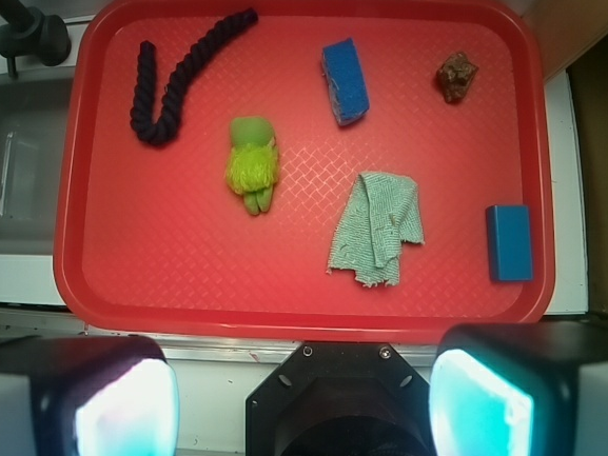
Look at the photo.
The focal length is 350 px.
depth to point (467, 210) (centimeters) = 29
3D distance between point (467, 210) and point (169, 303) (centimeters) = 26
distance from camera to point (198, 309) (centimeters) = 28
point (42, 263) camera range (centimeters) = 30
point (569, 233) distance to camera (centimeters) = 29
depth to point (399, 53) (centimeters) = 31
